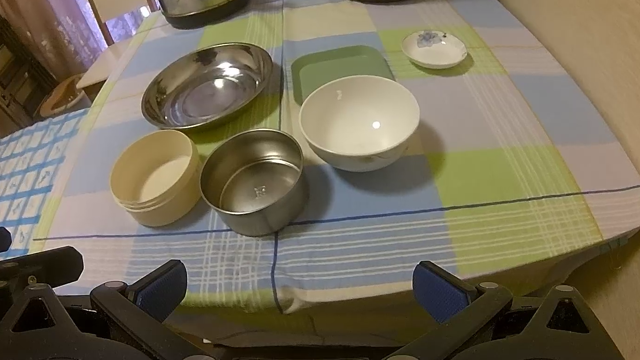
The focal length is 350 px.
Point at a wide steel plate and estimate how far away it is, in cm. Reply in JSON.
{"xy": [207, 84], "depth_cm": 52.6}
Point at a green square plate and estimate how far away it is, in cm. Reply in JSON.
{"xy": [338, 67], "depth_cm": 49.7}
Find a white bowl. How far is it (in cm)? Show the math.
Position in the image: (359, 122)
Edges: (299, 123), (418, 123)
Span in pixels = 418 - 299 = 119 px
Actual span ≈ 12.0 cm
Distance from the camera = focal length · actual span / span in pixels = 350 · 12.0 / 119 = 35.3 cm
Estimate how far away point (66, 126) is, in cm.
107.4
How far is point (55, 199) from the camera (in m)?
0.45
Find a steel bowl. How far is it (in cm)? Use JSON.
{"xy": [252, 181], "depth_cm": 39.1}
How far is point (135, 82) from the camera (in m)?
0.60
